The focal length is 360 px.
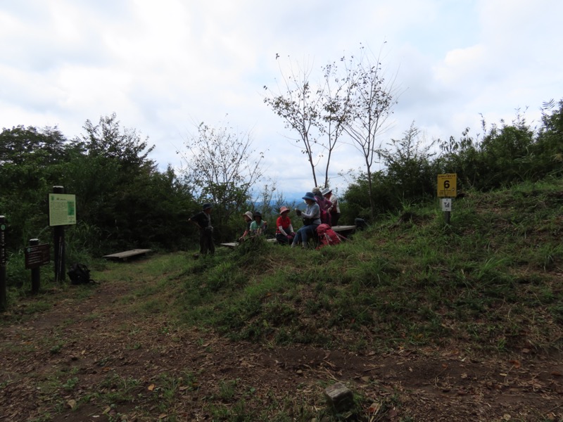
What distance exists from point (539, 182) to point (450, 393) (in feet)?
18.1

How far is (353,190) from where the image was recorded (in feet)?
33.6

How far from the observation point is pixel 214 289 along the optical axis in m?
5.25

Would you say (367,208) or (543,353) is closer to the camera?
(543,353)

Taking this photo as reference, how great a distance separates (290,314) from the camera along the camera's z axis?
12.7 ft

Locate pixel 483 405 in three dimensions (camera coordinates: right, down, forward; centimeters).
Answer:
(133, 129, 238)

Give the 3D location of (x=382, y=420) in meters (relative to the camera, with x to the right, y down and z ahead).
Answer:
(0.65, 1.35, 2.31)

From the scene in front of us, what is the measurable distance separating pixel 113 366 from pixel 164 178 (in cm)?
1161

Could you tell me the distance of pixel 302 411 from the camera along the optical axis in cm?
245

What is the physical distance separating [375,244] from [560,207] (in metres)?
2.67

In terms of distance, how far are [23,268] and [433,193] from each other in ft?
28.3

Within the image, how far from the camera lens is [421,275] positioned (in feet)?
13.4

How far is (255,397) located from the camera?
2674 millimetres

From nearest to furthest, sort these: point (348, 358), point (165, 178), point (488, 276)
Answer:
point (348, 358)
point (488, 276)
point (165, 178)

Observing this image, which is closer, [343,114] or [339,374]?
[339,374]

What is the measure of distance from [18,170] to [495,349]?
11773 mm

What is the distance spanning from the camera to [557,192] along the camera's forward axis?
566 centimetres

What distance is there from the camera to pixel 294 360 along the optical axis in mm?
3201

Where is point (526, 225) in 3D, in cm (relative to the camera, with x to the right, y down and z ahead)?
(346, 20, 510)

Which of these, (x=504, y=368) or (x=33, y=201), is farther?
(x=33, y=201)

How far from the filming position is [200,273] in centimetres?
628

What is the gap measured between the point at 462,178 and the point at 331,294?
5463 millimetres

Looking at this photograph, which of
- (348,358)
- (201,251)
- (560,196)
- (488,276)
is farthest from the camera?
(201,251)
